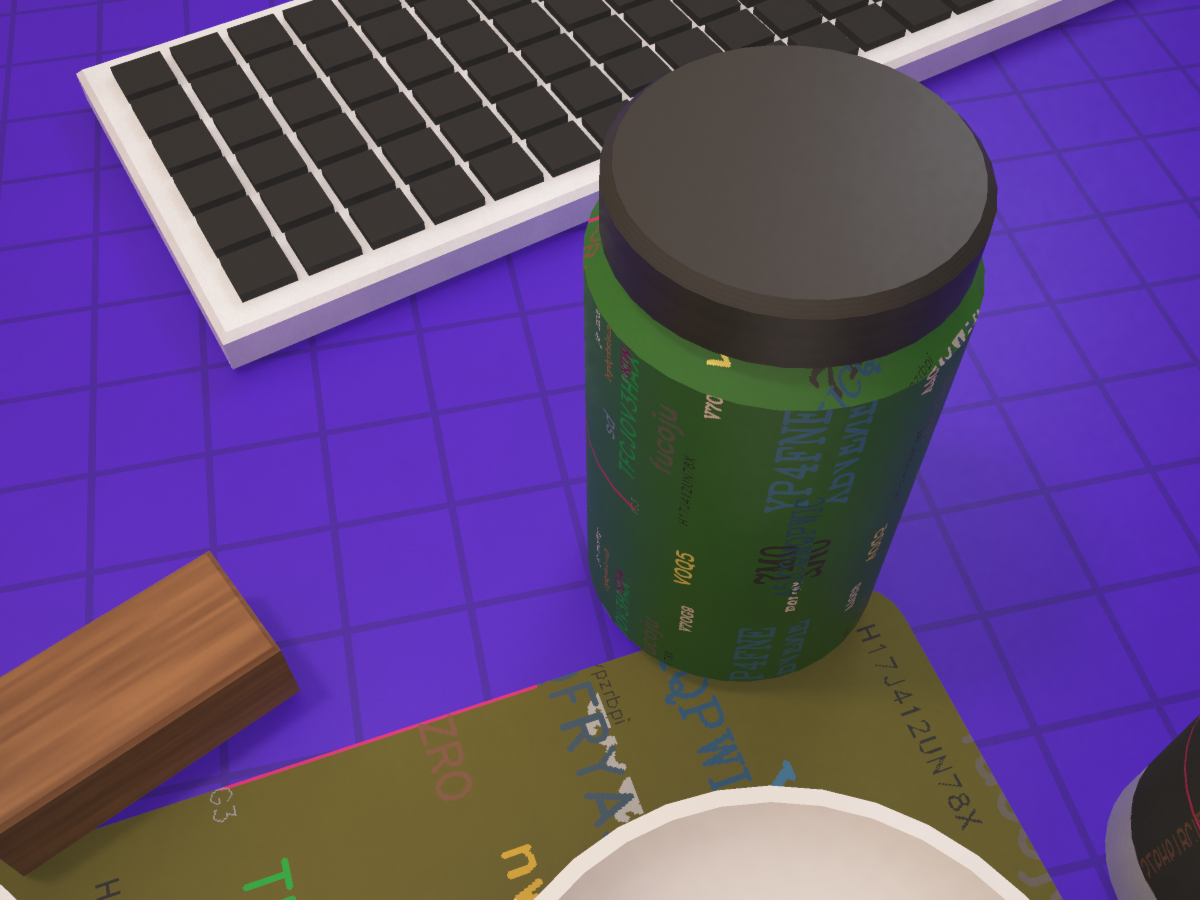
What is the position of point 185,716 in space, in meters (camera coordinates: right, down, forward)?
(-0.085, 0.054, 0.246)

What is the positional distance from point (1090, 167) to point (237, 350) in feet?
0.85

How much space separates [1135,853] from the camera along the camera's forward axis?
0.774 feet

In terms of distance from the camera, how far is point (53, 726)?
242 mm

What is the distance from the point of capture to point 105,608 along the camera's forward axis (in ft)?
0.93

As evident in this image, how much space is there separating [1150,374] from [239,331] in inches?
9.59

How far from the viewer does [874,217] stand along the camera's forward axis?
7.13 inches

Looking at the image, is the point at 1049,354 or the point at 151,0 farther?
the point at 151,0

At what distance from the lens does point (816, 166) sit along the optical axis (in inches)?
7.38

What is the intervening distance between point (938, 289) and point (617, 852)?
111 millimetres

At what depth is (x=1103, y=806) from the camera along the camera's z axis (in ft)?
0.84

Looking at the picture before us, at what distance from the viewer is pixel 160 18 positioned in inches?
16.36

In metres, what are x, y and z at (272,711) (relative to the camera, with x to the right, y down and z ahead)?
(-0.073, 0.058, 0.269)

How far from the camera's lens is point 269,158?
0.35 m

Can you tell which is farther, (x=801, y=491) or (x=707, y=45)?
(x=707, y=45)

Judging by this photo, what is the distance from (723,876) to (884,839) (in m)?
0.03
